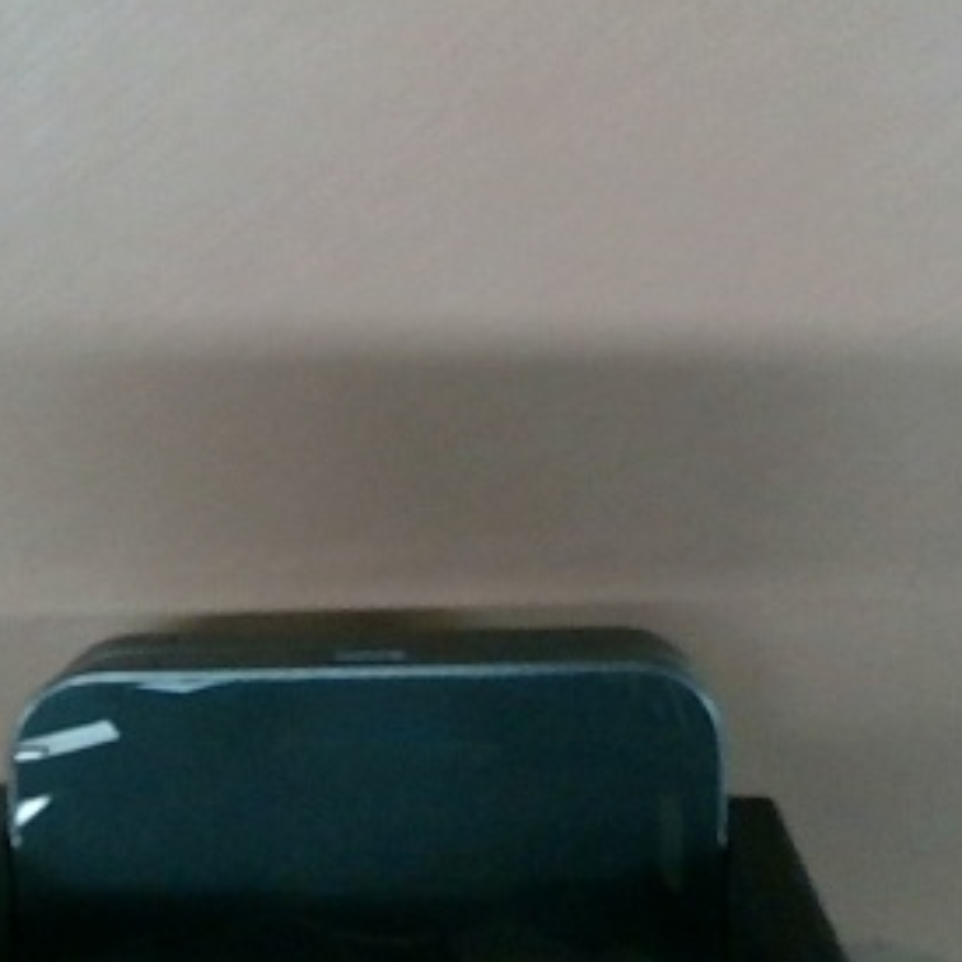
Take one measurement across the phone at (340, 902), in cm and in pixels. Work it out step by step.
Actual span ≈ 7.1 cm
Endpoints: (19, 902), (718, 902)
Apparent span = 718 - 19 = 699 px
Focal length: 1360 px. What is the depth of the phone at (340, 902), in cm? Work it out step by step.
Depth = focal length · actual span / apparent span = 1360 · 7.1 / 699 = 13.8 cm
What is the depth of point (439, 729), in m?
0.137
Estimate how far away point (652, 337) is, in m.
0.172
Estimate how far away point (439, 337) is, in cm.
16.9
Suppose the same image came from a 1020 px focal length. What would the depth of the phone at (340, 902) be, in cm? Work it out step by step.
Depth = focal length · actual span / apparent span = 1020 · 7.1 / 699 = 10.4 cm
